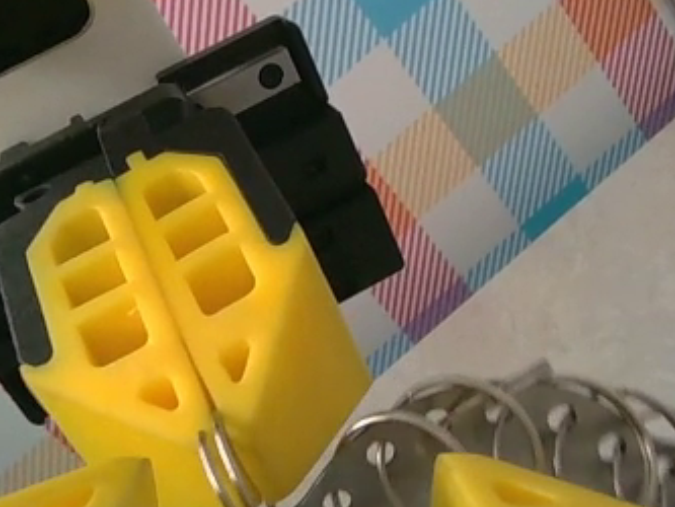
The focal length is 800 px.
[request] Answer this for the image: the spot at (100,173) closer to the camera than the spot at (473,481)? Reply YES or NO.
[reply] NO
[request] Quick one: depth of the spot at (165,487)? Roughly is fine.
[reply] 118 mm
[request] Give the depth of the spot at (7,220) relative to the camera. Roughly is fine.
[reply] 148 mm
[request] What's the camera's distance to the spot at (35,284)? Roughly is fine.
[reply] 134 mm
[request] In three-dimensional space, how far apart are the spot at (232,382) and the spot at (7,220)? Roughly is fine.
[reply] 63 mm
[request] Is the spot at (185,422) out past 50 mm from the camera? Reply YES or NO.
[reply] YES
